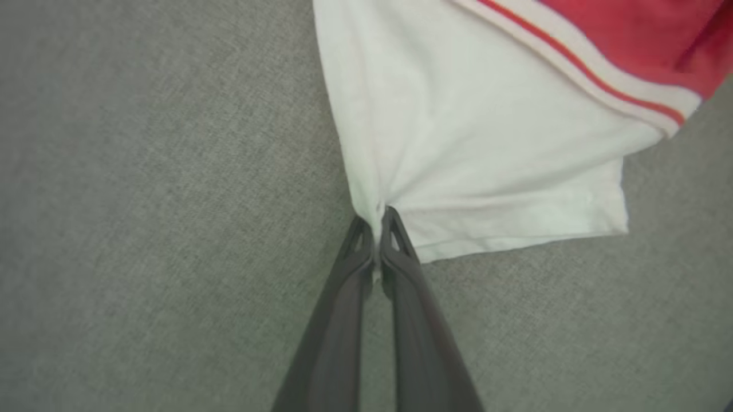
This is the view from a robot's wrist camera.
Camera-to-surface at column 638, row 190 range? Answer in a sentence.
The surface at column 638, row 190 lies at roughly 116 mm from the camera.
Depth reading at the white sleeve at column 475, row 143? Answer in a sentence.
The white sleeve at column 475, row 143 appears at a camera distance of 109 mm.
Find the depth of the surface at column 565, row 337. Answer in a sentence.
From the viewpoint of this photo, the surface at column 565, row 337 is 119 mm away.
How far into the scene is the surface at column 646, row 27, counting from the camera? Answer in a sentence.
From the viewpoint of this photo, the surface at column 646, row 27 is 108 mm away.
What distance separates the white sleeve at column 475, row 143 from the surface at column 516, row 132? Answer in a sentence.
Measured point to point, the white sleeve at column 475, row 143 and the surface at column 516, row 132 are 17 mm apart.
Give me the depth of the surface at column 335, row 42. Answer in a sentence.
From the lens, the surface at column 335, row 42 is about 105 mm away.
Let me know the depth of the surface at column 67, row 129. Answer in a sentence.
The surface at column 67, row 129 appears at a camera distance of 112 mm.
Find the distance between the surface at column 335, row 42 and the surface at column 638, row 190. Answer in a sentence.
The segment joining the surface at column 335, row 42 and the surface at column 638, row 190 has a length of 141 mm.
